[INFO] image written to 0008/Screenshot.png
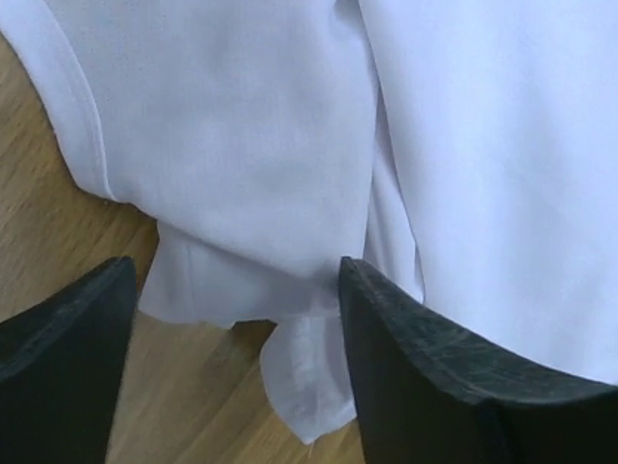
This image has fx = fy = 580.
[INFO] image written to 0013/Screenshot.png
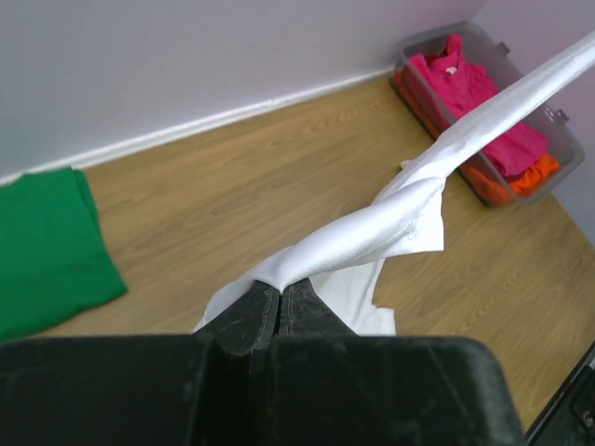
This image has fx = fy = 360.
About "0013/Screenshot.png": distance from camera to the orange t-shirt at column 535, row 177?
77.6 centimetres
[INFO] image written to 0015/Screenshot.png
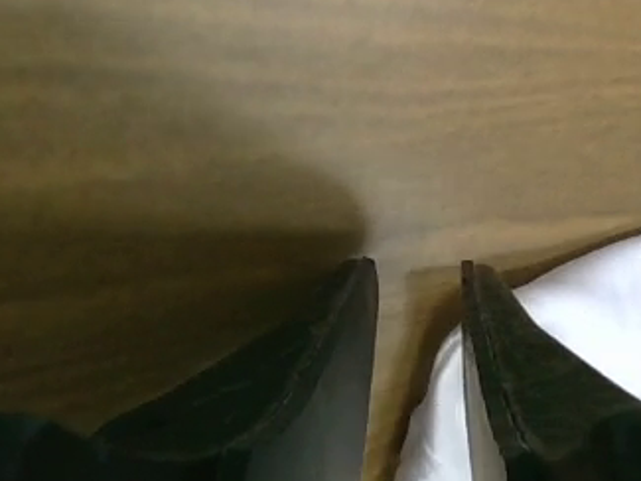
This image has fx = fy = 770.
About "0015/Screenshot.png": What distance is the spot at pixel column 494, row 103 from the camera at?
16.4 centimetres
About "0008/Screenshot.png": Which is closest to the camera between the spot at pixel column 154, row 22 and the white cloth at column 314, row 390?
the spot at pixel column 154, row 22
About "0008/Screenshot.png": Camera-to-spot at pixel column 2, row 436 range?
7.1 centimetres
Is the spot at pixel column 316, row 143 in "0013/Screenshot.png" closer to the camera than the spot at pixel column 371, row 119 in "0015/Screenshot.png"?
no
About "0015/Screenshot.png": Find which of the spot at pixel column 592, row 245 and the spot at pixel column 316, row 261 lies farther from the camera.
the spot at pixel column 592, row 245
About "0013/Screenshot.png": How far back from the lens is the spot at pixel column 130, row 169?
54.4 centimetres
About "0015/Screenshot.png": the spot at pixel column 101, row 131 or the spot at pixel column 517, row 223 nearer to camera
the spot at pixel column 101, row 131
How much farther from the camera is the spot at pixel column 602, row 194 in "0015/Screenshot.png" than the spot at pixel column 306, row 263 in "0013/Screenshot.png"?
6.7 centimetres
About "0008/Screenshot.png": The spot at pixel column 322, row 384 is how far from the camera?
17.4 centimetres
